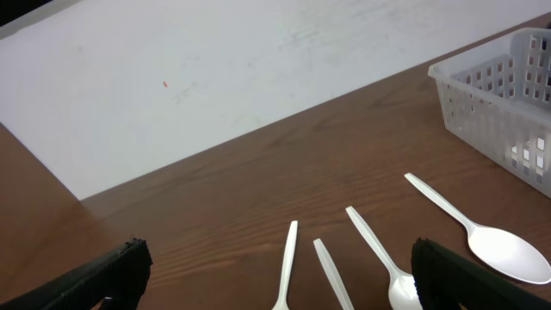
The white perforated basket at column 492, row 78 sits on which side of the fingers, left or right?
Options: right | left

right

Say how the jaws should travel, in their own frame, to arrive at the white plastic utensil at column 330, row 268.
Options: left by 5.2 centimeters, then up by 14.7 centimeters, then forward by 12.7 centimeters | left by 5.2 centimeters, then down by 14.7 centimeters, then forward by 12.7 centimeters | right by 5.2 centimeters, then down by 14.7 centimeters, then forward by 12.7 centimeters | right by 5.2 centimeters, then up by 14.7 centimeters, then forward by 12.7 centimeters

right by 5.2 centimeters, then down by 14.7 centimeters, then forward by 12.7 centimeters

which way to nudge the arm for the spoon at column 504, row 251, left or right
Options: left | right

right

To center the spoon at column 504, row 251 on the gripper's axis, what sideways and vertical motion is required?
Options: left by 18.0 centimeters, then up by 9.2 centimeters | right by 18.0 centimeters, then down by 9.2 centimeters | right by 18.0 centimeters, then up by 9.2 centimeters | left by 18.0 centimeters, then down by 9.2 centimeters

right by 18.0 centimeters, then down by 9.2 centimeters

